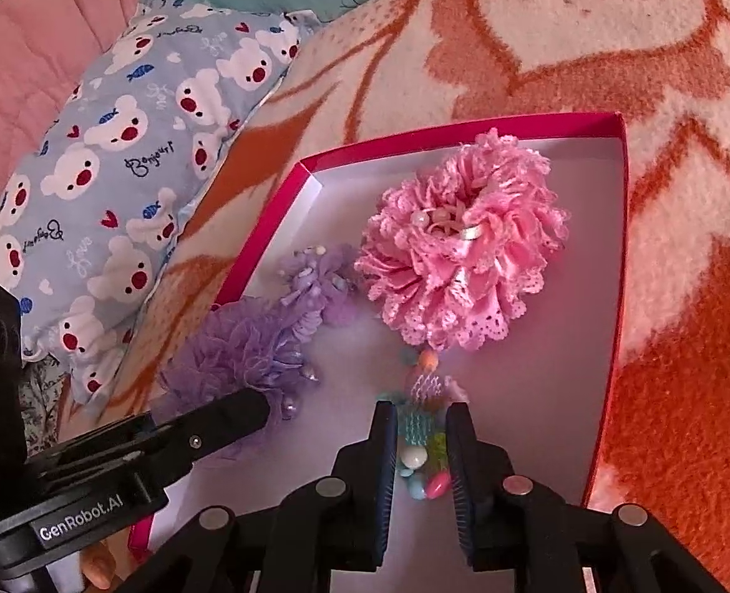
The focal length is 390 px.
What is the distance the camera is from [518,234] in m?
0.12

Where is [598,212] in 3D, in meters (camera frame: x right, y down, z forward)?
(0.093, -0.036, 0.133)

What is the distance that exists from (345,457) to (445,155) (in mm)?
169

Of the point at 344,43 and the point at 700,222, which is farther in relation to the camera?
the point at 344,43

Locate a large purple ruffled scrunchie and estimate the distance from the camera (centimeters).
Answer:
[238,355], 18.0 centimeters

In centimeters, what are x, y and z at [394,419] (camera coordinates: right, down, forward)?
(0.9, 3.7, 11.2)

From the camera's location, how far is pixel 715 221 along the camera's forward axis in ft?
0.37

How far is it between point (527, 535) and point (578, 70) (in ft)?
0.82

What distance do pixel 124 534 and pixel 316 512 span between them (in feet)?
0.88

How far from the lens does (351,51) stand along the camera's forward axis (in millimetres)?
340

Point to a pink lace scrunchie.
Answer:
(462,242)

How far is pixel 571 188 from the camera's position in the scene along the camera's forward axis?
14.7cm

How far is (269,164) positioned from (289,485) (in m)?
0.29

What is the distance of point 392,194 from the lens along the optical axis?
162 millimetres

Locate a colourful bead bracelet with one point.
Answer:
[425, 448]

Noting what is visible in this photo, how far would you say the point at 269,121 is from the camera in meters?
0.40

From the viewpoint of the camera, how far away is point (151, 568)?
0.05 meters

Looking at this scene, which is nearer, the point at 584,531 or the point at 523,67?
the point at 584,531

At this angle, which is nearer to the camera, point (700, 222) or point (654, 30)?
point (700, 222)

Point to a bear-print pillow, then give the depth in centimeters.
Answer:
(113,168), 32.3 centimeters

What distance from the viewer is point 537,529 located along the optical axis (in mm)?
59
